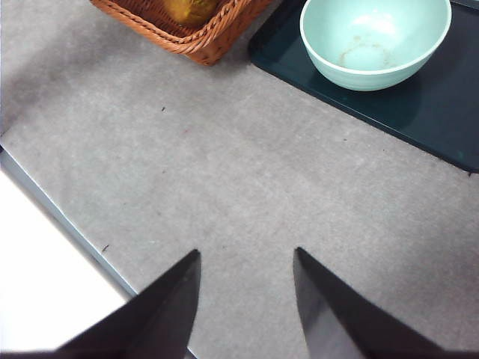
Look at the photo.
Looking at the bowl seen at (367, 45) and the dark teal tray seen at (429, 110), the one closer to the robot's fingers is the dark teal tray.
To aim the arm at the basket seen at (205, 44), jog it 1.5 inches left and 2.9 inches up.
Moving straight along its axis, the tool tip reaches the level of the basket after 9.6 inches.
